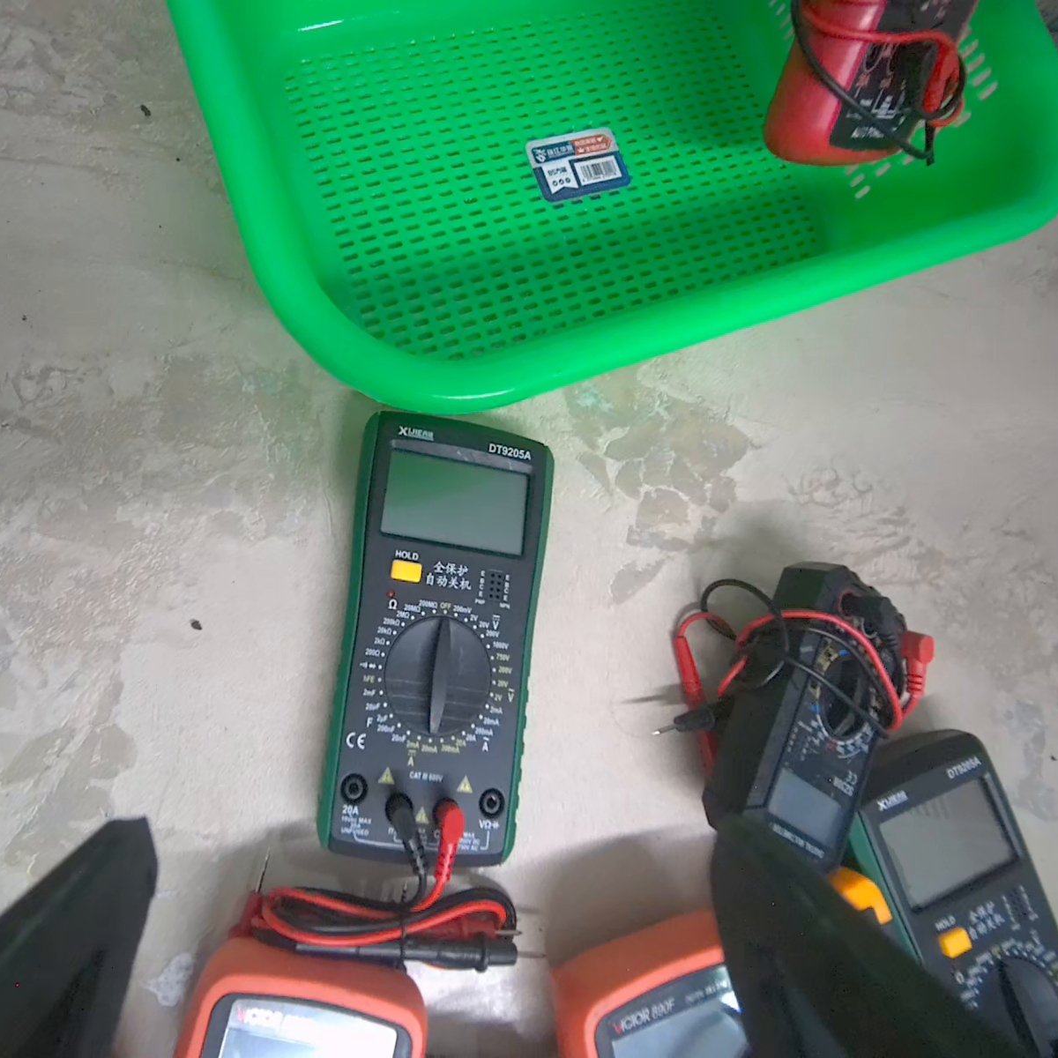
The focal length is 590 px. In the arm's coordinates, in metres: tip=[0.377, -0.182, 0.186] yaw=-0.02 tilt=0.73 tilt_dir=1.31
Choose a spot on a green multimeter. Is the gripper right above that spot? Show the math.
Green multimeter: at (438, 640)
Where the gripper would land: (367, 744)
Error right in the image: about 0.027 m
Error up in the image: about 0.037 m
Image right, in the arm's axes = (cos(yaw), sin(yaw)) = (cos(-0.02), sin(-0.02)) = (1.000, -0.020)
Image up, in the arm's axes = (-sin(yaw), cos(yaw)) = (0.020, 1.000)
Move = error right * image right + error up * image up = 0.027 * (1.000, -0.020) + 0.037 * (0.020, 1.000) = (0.028, 0.036) m
New position = tip + move = (0.377, -0.182) + (0.028, 0.036) = (0.405, -0.146) m
Distance to move = sqrt(0.028^2 + 0.036^2) = 0.046 m
Lined up (within 0.02 m)? 0.046 >= 0.02, so no
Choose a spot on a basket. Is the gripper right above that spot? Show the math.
Basket: at (441, 385)
Where the gripper would land: (367, 744)
Error right in the image: about 0.014 m
Error up in the image: about 0.106 m
Image right, in the arm's axes = (cos(yaw), sin(yaw)) = (cos(-0.02), sin(-0.02)) = (1.000, -0.020)
Image up, in the arm's axes = (-sin(yaw), cos(yaw)) = (0.020, 1.000)
Move = error right * image right + error up * image up = 0.014 * (1.000, -0.020) + 0.106 * (0.020, 1.000) = (0.016, 0.106) m
New position = tip + move = (0.377, -0.182) + (0.016, 0.106) = (0.393, -0.076) m
Distance to move = sqrt(0.016^2 + 0.106^2) = 0.107 m
Lined up (within 0.02 m)? 0.107 >= 0.02, so no
